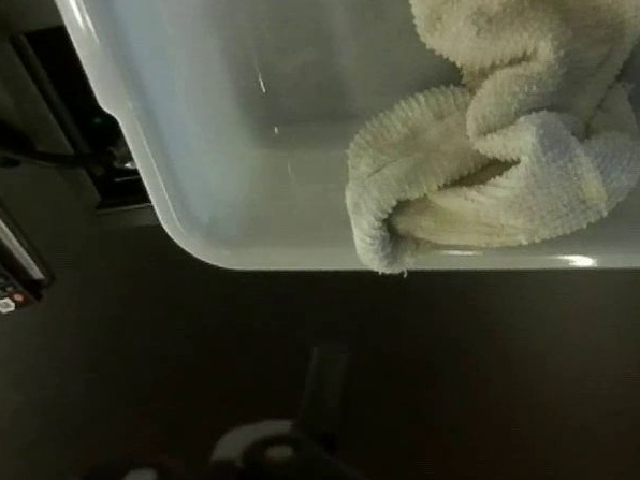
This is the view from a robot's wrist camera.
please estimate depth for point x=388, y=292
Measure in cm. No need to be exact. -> Depth: 53 centimetres.
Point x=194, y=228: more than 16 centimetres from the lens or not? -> Yes
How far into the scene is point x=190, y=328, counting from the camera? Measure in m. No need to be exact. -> The depth is 0.59 metres.
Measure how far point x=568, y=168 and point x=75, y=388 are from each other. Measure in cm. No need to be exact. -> It's about 48 centimetres.
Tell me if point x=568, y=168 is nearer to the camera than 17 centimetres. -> No
